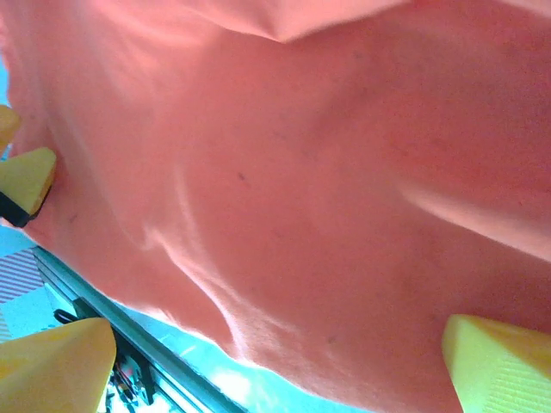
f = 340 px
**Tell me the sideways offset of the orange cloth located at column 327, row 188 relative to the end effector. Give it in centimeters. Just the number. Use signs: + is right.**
1.7

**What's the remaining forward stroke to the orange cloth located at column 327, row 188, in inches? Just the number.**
1.5

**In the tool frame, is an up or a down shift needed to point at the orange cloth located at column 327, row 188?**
up

